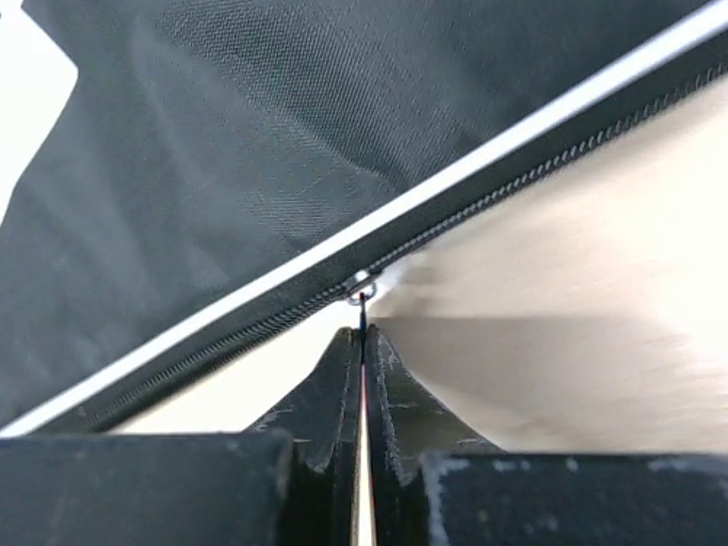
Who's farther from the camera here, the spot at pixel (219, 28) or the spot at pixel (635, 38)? spot at pixel (219, 28)
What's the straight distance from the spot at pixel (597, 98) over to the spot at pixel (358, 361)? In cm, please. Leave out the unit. 6.9
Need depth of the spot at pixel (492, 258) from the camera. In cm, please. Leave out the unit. 13.4
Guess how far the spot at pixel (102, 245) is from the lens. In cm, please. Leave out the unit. 16.0
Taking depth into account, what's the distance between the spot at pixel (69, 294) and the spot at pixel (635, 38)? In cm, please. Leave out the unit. 15.8
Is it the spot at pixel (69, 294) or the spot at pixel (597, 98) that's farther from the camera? spot at pixel (69, 294)
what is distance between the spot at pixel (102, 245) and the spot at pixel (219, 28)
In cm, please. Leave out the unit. 6.8
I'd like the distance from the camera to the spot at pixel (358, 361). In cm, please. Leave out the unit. 11.7
